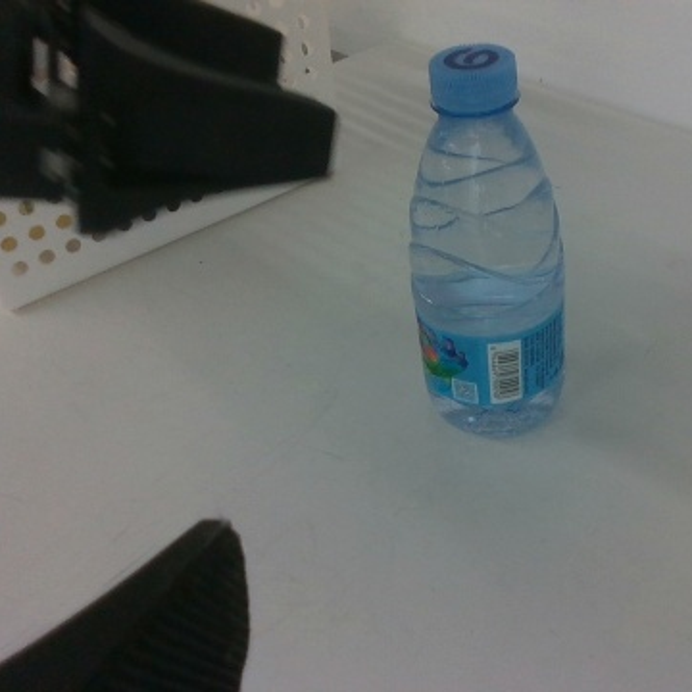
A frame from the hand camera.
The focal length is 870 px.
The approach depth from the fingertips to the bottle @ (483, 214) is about 0.211 meters.
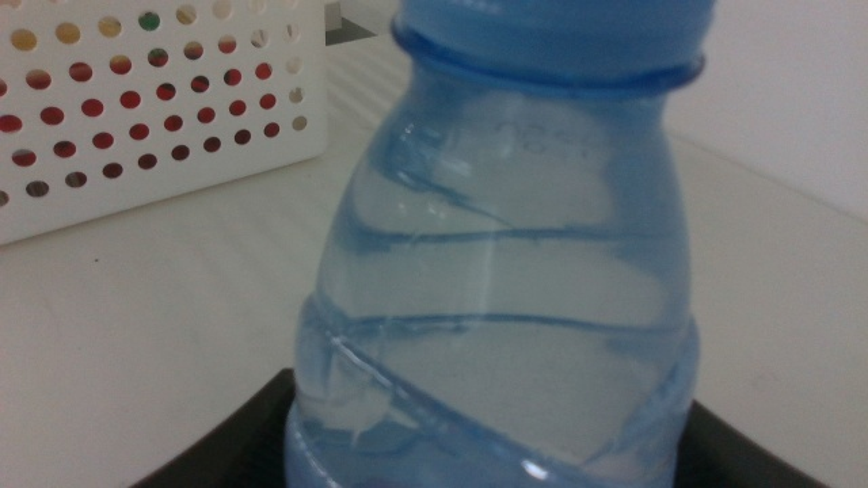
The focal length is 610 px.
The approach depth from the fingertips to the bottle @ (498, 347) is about 0.116 meters.
